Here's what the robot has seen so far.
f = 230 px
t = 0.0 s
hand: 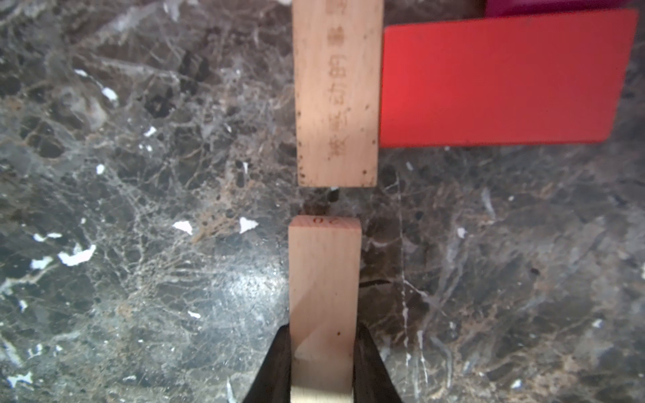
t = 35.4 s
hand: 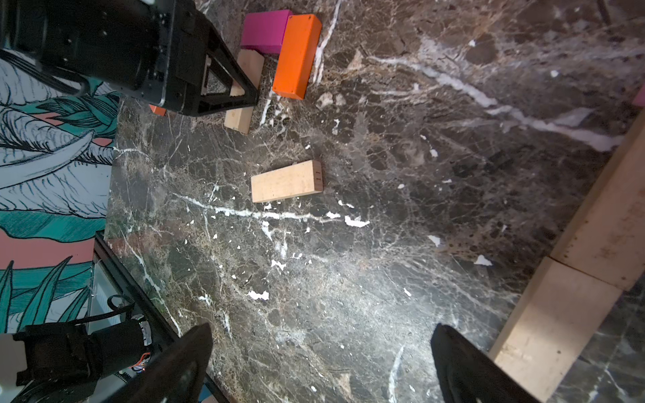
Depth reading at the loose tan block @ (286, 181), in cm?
20.3 cm.
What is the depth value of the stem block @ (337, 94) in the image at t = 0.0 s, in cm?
6.6 cm.
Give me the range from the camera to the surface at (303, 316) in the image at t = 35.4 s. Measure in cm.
21.1 cm.
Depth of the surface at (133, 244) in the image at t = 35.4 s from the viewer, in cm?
41.7 cm.
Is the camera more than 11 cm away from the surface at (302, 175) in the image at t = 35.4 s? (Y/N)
Y.
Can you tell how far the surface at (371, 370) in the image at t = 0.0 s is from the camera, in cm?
6.8 cm.
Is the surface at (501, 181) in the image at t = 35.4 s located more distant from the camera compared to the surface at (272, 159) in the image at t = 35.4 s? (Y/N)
N.
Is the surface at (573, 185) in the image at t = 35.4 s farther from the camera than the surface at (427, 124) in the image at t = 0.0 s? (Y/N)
Y.
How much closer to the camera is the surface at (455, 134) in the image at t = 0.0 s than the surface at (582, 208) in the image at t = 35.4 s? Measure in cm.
4.8 cm.
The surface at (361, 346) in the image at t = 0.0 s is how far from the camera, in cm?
7.8 cm.
